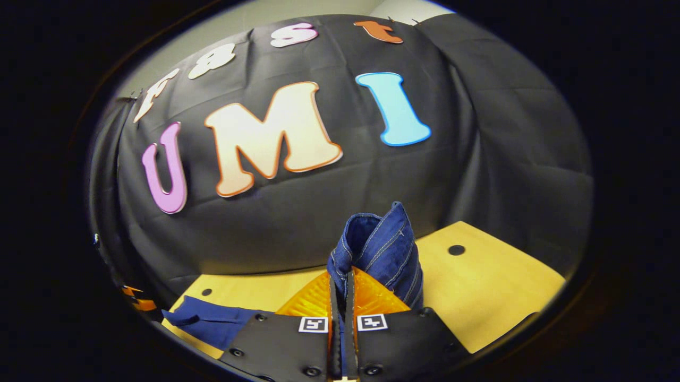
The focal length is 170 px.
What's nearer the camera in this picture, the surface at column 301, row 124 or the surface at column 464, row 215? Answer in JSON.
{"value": "surface at column 301, row 124"}
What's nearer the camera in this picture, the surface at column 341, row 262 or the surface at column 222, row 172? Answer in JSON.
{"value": "surface at column 341, row 262"}
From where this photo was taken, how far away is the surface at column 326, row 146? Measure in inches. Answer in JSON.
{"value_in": 18.2}
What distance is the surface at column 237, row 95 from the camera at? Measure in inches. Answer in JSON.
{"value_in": 15.3}
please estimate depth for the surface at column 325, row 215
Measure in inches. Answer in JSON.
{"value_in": 20.1}
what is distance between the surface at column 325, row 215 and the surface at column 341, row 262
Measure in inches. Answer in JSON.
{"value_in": 15.2}
